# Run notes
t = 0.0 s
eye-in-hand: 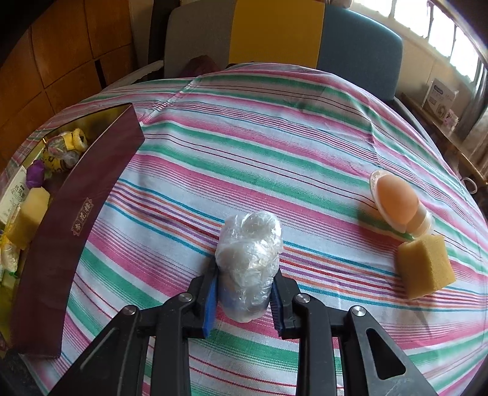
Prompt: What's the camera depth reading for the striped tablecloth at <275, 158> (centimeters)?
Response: 19.0 centimeters

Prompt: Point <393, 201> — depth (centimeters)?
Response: 13.3 centimeters

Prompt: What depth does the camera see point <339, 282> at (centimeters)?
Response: 12.2 centimeters

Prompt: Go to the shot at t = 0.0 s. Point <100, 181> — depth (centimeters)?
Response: 13.7 centimeters

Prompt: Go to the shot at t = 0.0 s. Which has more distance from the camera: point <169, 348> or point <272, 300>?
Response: point <272, 300>

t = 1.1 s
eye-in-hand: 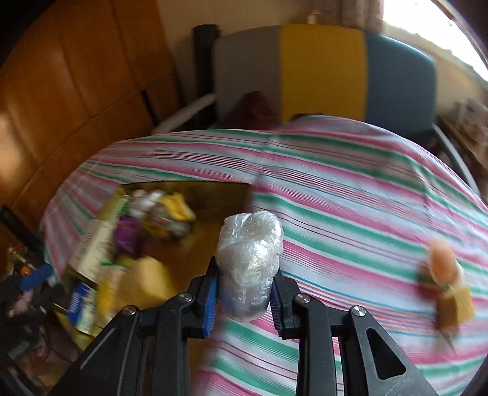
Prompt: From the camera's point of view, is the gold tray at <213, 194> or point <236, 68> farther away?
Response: point <236, 68>

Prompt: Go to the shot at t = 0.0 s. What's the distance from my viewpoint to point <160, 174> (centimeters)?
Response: 16.8 centimeters

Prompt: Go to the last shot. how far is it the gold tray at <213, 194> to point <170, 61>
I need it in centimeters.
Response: 139.9 centimeters

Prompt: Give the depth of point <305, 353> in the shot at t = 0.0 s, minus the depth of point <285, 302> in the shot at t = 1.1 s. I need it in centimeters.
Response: -3.1 centimeters

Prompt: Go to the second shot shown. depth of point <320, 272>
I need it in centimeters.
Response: 20.1 centimeters

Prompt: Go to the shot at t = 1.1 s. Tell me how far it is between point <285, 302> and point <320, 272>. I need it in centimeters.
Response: 14.7 centimeters

